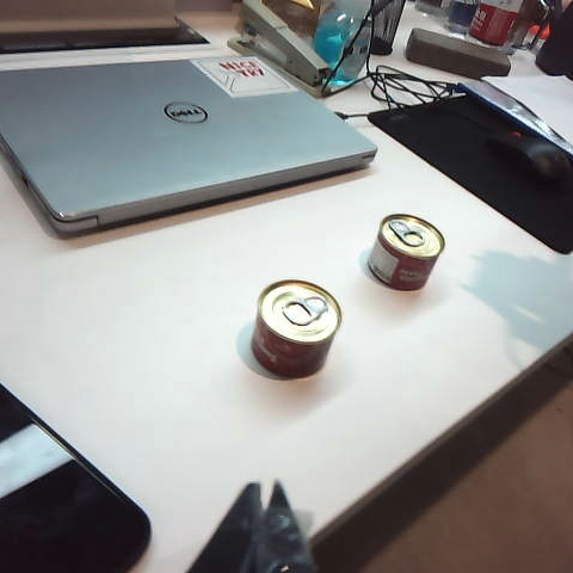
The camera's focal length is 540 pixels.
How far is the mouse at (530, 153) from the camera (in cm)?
62.9
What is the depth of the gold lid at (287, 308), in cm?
34.1
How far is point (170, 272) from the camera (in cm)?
39.1
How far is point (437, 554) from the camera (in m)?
1.022
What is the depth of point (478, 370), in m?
0.391
